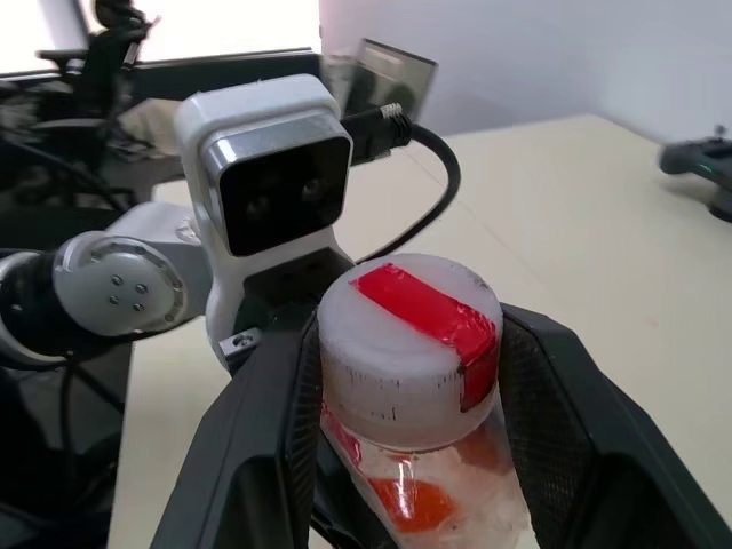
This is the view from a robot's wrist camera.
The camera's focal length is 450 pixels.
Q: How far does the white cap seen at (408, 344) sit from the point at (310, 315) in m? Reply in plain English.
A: Just about 0.020 metres.
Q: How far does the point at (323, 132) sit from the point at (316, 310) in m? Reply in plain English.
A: Just about 0.058 metres.
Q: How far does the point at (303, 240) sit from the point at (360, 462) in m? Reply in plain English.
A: Just about 0.081 metres.
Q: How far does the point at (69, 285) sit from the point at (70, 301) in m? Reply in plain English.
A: Just about 0.009 metres.
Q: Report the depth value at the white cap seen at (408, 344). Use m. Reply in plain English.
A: That's 0.083 metres.
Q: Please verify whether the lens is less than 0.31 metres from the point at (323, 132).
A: Yep.
